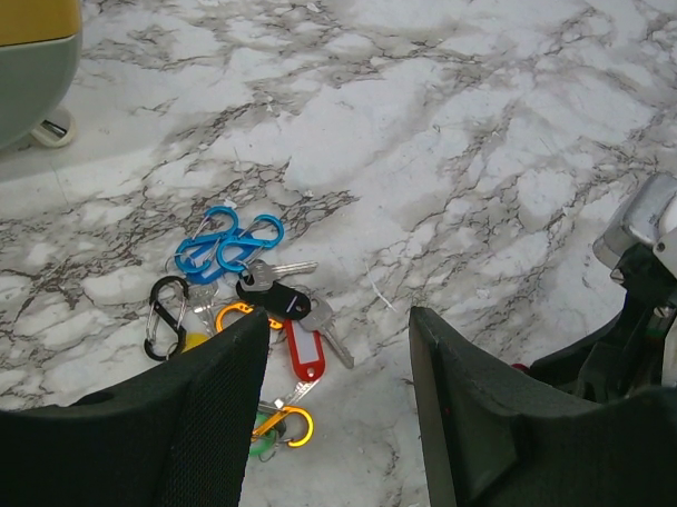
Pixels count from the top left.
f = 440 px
- How far in the gripper's pointing direction does the orange clip seen at (292, 427) lie beyond the fingertips? I need it in millimetres. Reply in plain English.
- Approximately 9 mm.
- how far forward must the claw go to be level with the black clip seen at (168, 315)
I need it in millimetres. Reply in plain English.
- Approximately 60 mm.
- How should I move, left or right, to get my gripper in line with the red tag seen at (303, 350)? Reply in plain English.
- Left, judging by the image.
- How far sideways must you move the gripper to be aligned with the black tag seen at (273, 298)? I need it in millimetres. Reply in plain English.
- From here, 46 mm left.
- Tell me whether the orange clip seen at (292, 427) is left or right of the end effector. Reply in plain English.
- Hmm, left.
- Forward gap along the gripper's pointing direction between gripper tips and the red tag seen at (303, 350)? I need it in millimetres. Reply in plain English.
- 50 mm.
